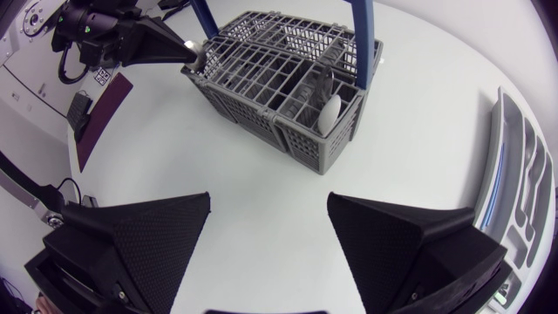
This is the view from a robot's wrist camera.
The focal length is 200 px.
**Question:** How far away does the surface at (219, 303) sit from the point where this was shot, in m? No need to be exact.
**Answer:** 0.22 m

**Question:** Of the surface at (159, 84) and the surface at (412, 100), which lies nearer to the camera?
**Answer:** The surface at (412, 100)

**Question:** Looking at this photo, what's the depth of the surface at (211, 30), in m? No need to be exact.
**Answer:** 0.23 m

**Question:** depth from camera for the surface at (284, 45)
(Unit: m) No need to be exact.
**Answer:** 0.20 m

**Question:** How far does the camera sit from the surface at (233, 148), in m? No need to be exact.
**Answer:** 0.31 m

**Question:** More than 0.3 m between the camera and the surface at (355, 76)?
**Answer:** No

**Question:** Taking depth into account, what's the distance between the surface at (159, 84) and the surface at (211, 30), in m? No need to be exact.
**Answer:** 0.30 m

